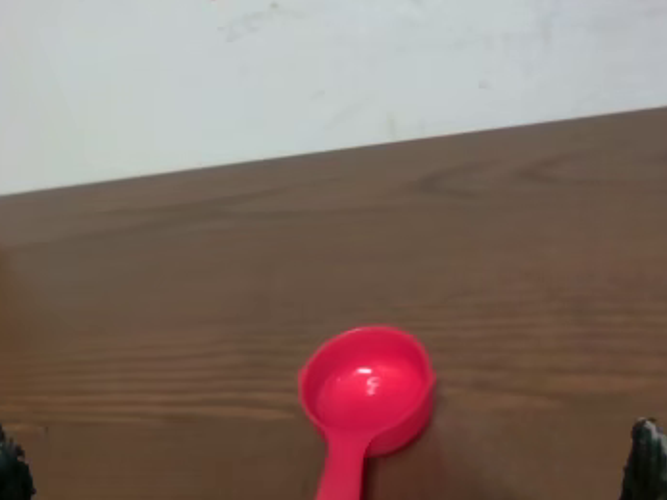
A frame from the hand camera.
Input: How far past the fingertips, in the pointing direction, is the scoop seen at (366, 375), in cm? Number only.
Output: 19.6
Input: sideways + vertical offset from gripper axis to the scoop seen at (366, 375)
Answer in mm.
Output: right: 19, then down: 132
